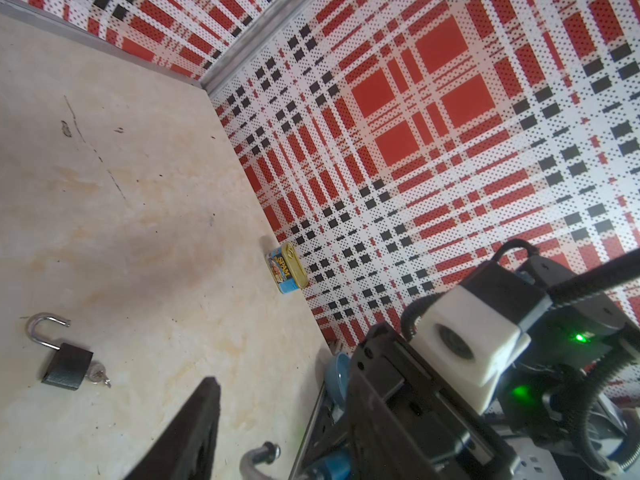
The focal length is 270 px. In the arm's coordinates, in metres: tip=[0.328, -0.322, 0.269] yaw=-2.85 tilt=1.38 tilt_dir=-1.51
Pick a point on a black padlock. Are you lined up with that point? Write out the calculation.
Black padlock: pixel (67, 367)
Spot straight below the gripper: (23, 476)
Gap right in the picture ≈ -0.012 m, after correcting for the viewing angle (in raw pixels, the point is right of the landing spot)
Gap up in the picture ≈ 0.068 m
Picture right, in the arm's axes = (cos(yaw), sin(yaw)) = (cos(-2.85), sin(-2.85)) = (-0.958, -0.287)
Picture up, in the arm's axes = (-sin(yaw), cos(yaw)) = (0.287, -0.958)
Move = gap right × picture right + gap up × picture up = -0.012 × (-0.958, -0.287) + 0.068 × (0.287, -0.958) = (0.031, -0.062) m
New position = tip + move = (0.328, -0.322) + (0.031, -0.062) = (0.359, -0.384) m
Length of the move = √(0.031² + (-0.062)²) = 0.069 m
Lined up (within 0.02 m)? 0.069 ≥ 0.02, so no
